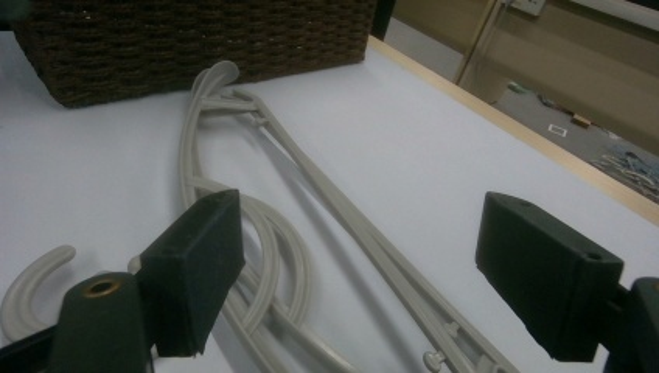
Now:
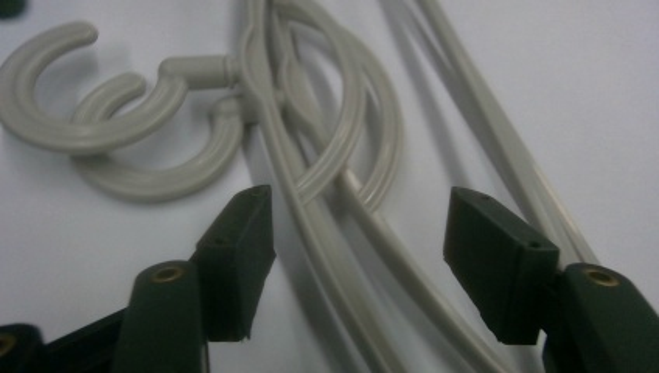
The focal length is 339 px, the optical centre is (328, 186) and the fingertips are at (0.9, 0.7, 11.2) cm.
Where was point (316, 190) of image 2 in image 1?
[257, 320]
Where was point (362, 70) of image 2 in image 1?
[266, 218]
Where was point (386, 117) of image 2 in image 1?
[292, 244]
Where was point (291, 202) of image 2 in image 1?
[240, 337]
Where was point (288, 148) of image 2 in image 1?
[230, 296]
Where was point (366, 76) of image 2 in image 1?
[269, 221]
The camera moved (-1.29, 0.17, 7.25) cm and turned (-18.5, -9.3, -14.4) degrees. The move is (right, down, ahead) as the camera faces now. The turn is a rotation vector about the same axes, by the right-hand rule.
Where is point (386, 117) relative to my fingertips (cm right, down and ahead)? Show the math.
Same point in image 1: (292, 244)
Lens distortion: small
Without the rotation = (292, 244) rotated by (18.5, 9.3, 14.4) degrees = (348, 131)
Parallax in x = 348 - 386 = -38 px
Pixels from centre = 348 - 328 = 20 px
Depth = (focal length × move right - pixels from centre × move ahead) / parallax = (339 × (-1.29) - 20 × 7.25) / (-38) = (-437.31 - 145) / (-38) = -582.31 / (-38) = 15.3 cm
Right of the camera = (x - centre x) × depth / focal length = (386 - 328) × 15.3 / 339 = 2.6 cm
Down from the camera = (y - centre y) × depth / focal length = (117 - 186) × 15.3 / 339 = -3.1 cm
From the fingertips = (right, down, depth) - fingertips = (2.6, -3.1, 15.3) - (0.9, 0.7, 11.2) = (1.7, -3.8, 4.1) cm
Between the fingers? no
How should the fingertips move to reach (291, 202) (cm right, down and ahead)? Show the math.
Same point in image 1: (240, 337)
Lens distortion: small
Without the rotation = (240, 337) rotated by (18.5, 9.3, 14.4) degrees = (283, 200)
Parallax in x = 283 - 291 = -8 px, too small to triangulate
Depth by eye ≈ 12.7 cm
Right of the camera = (x - centre x) × depth / focal length = (291 - 328) × 12.7 / 339 = -1.4 cm
Down from the camera = (y - centre y) × depth / focal length = (202 - 186) × 12.7 / 339 = 0.6 cm
From the fingertips = (right, down, depth) - fingertips = (-1.4, 0.6, 12.7) - (0.9, 0.7, 11.2) = (-2.3, -0.1, 1.5) cm
Between the fingers? maybe
